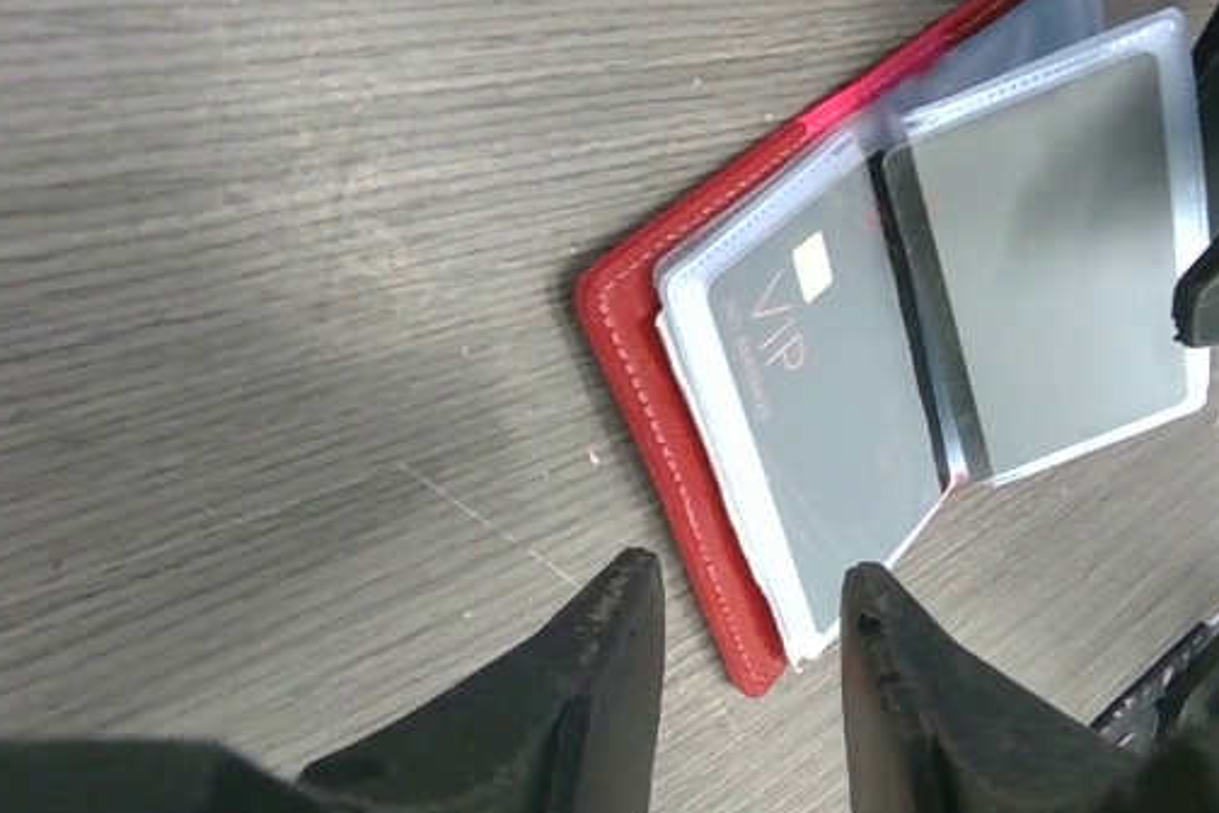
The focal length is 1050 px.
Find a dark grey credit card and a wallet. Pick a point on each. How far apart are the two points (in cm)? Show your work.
Dark grey credit card: pixel (811, 320), depth ≈ 19.3 cm
Wallet: pixel (881, 332), depth ≈ 21.0 cm
Offset in the image plane ≈ 1.5 cm
Depth offset = 21.0 - 19.3 = 1.7 cm
Total distance = √(offset in the image plane² + depth offset²) = √(1.5² + 1.7²) = 2.3 cm
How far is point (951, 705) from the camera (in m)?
0.088
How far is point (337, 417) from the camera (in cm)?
14.4
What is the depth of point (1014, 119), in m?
0.196
